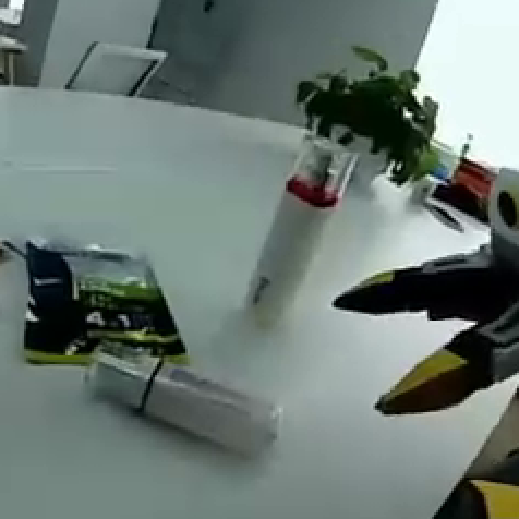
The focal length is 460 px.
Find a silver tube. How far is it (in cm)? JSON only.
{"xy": [182, 400], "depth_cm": 27.0}
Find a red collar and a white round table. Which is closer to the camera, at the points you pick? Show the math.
Red collar: pixel (293, 236), depth ≈ 36.5 cm
White round table: pixel (35, 480), depth ≈ 21.6 cm
Comparison: 21.6 < 36.5
Closer: white round table
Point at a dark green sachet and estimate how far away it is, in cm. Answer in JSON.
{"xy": [97, 306], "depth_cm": 35.6}
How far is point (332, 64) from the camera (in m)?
2.585
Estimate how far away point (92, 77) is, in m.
1.261
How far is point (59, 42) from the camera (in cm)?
252.8
